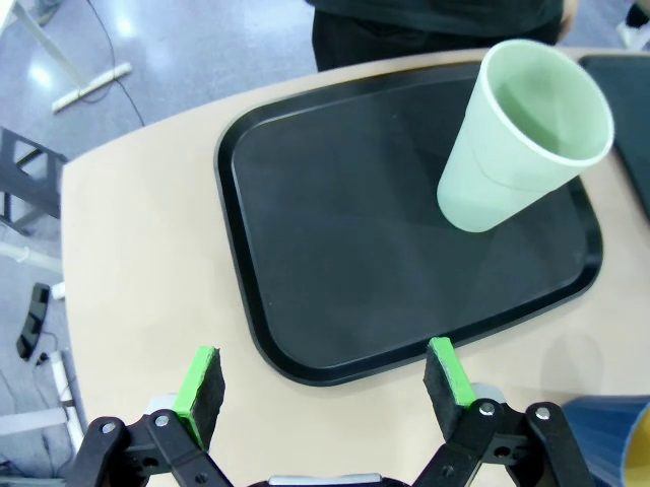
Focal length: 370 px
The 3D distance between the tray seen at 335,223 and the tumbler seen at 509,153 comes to 7 in.
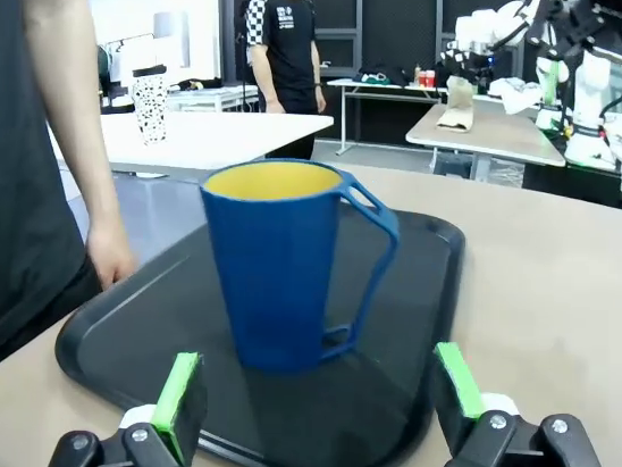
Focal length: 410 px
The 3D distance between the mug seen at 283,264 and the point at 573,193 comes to 62 in.
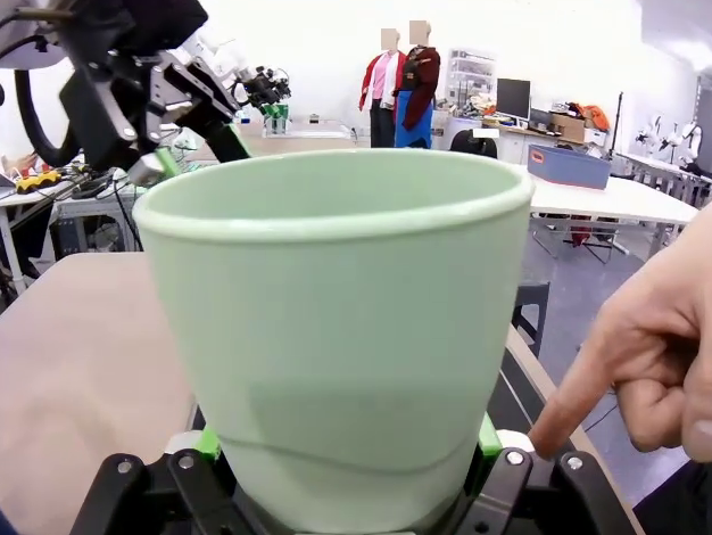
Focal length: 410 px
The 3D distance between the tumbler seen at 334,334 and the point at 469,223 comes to 1 in.
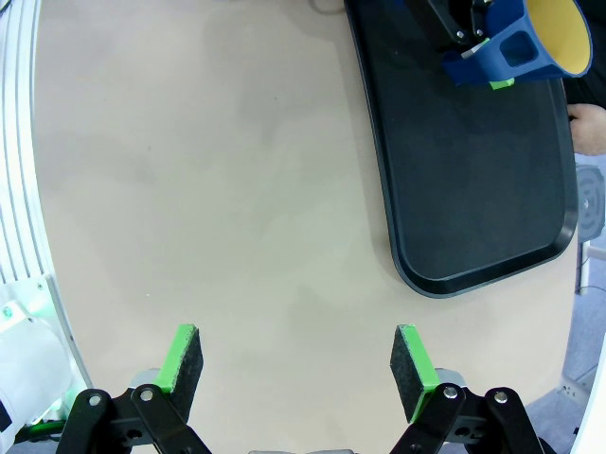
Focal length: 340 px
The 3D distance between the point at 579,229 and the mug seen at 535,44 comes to 42 in.
